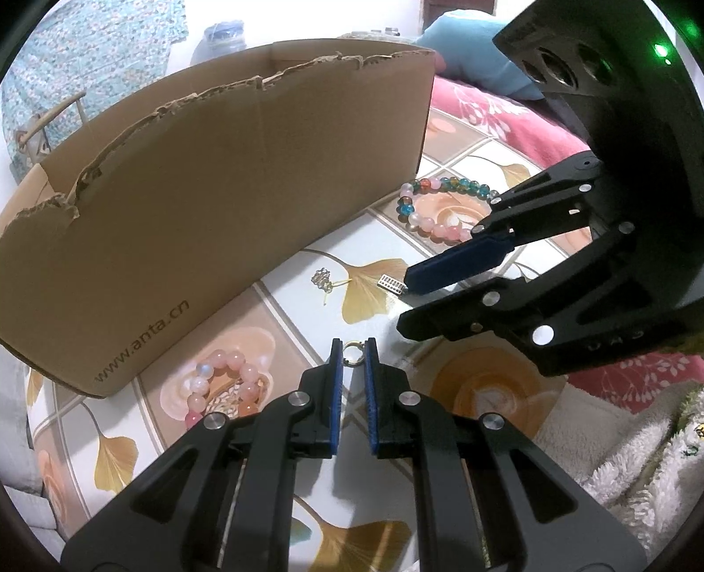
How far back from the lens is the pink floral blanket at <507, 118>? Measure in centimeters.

Somewhere near 29.6 centimeters.

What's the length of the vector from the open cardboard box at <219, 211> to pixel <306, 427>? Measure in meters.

Roughly 0.095 meters in a straight line.

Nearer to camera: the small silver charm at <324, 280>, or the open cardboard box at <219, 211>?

The open cardboard box is nearer.

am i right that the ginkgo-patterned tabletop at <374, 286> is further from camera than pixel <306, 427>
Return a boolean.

true

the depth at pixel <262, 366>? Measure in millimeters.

Roughly 129 millimeters from the viewpoint.

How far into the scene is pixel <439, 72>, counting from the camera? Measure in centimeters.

Pixel <439, 72> sits about 40.1 centimeters away.

